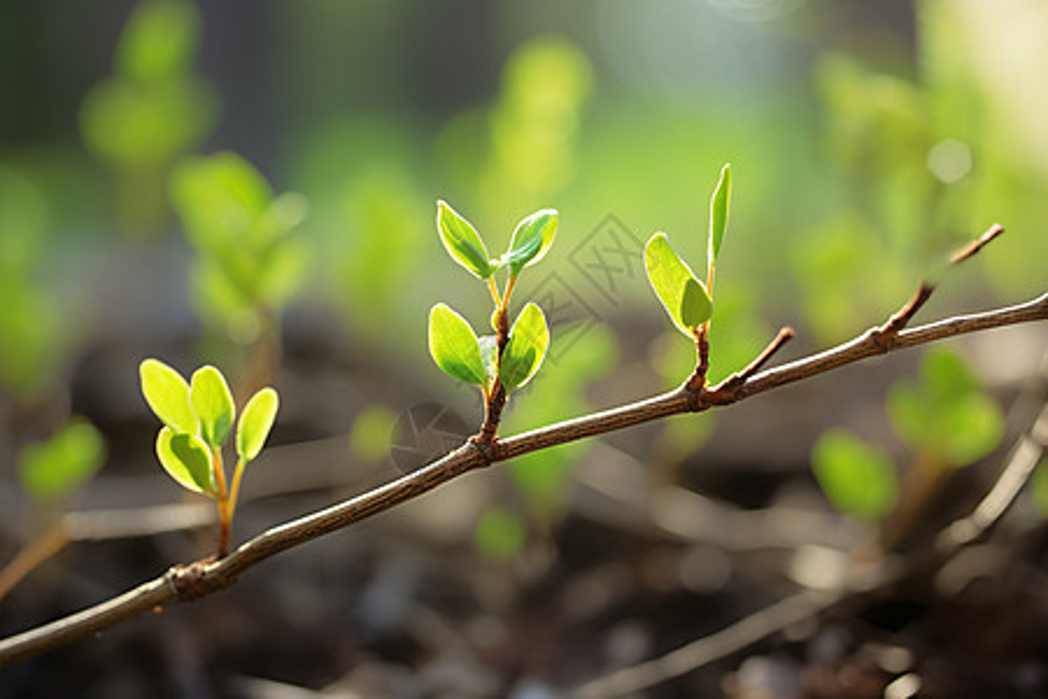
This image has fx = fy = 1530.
Q1. Camera-to-leaf stem located at <222, 502> range, in centimetres? Round it. Tell me briefly.
A1. Its depth is about 28 cm.

Q2. Camera-to-green sprout located at <508, 341> range, in centimetres? Round it. Tell me briefly.
A2. Its depth is about 26 cm.

Q3. Camera-to-point at <967, 392> range, in centimetres? Round it. Tell me briefly.
A3. Its depth is about 35 cm.

Q4. Camera-to-point at <1039, 592> range, in centimetres? Round it. Tell me briefly.
A4. Its depth is about 35 cm.

Q5. Camera-to-pair of leaves located at <681, 276> range, in centimetres? Round it. Tell me briefly.
A5. Its depth is about 27 cm.

